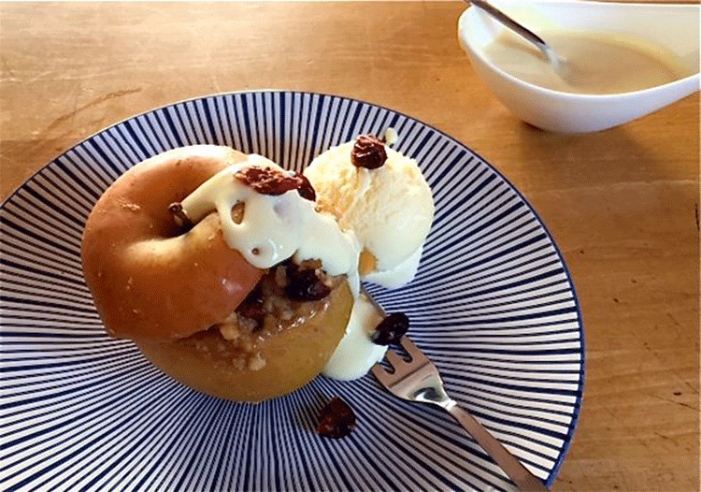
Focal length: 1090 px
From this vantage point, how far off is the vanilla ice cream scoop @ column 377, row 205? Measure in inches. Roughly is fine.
14 inches
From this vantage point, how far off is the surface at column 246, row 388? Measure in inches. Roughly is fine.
13 inches
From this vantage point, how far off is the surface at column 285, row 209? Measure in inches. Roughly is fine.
12 inches
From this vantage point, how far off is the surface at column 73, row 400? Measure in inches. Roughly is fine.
13 inches
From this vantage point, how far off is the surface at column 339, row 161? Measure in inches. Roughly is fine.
14 inches
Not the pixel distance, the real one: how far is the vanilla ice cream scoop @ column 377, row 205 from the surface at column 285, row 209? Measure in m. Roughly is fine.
0.06 meters
